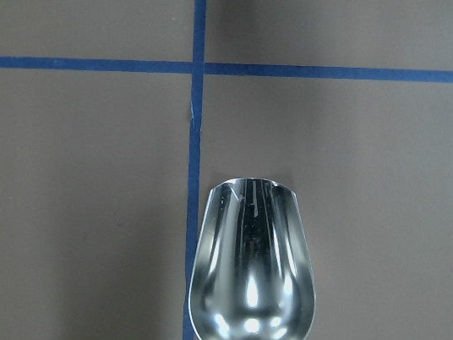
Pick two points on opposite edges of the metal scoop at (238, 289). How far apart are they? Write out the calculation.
Physical size ≈ 10.5 cm
Opposite edges: (190, 280), (315, 303)
Apparent size = √((315 - 190)² + (303 - 280)²) = 127 px
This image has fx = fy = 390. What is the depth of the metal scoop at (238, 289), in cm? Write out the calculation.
Depth = focal length × physical size / apparent size = 390 × 10.5 / 127 = 32.2 cm
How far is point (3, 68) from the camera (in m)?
0.340
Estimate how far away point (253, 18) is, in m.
0.342
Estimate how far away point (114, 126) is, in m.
0.342
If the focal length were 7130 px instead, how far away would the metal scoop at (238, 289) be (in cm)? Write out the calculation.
Depth = focal length × physical size / apparent size = 7130 × 10.5 / 127 = 589.5 cm
